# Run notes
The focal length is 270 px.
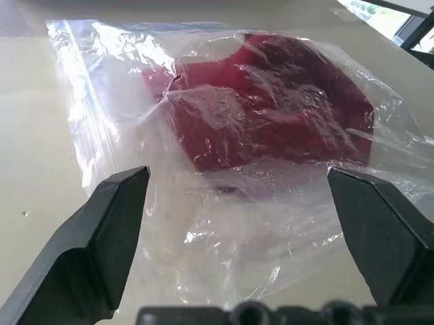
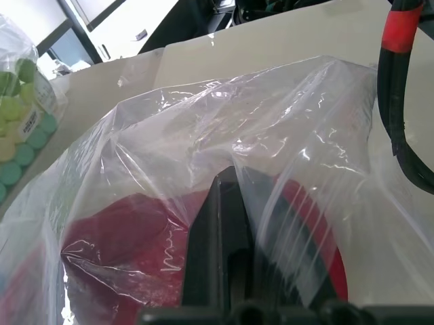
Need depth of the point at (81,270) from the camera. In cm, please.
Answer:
Its depth is about 10.5 cm.
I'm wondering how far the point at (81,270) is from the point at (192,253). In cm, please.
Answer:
About 6.5 cm.
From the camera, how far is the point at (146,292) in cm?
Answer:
The depth is 9.5 cm.
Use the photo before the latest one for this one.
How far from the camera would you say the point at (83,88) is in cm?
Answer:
I'd say 18.0 cm.
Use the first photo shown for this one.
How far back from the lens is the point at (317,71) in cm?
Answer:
About 24.6 cm.
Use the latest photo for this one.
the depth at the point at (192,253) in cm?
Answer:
6.5 cm, roughly.
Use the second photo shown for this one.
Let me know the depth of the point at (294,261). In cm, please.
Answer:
I'd estimate 6.8 cm.
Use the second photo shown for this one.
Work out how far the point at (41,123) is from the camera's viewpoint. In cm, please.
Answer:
That's 33.9 cm.
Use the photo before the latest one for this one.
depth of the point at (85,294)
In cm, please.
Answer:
The depth is 6.2 cm.
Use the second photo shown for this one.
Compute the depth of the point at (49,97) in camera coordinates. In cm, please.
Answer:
It's about 36.1 cm away.
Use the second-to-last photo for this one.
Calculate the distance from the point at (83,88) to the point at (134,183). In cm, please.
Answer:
Estimated: 12.9 cm.
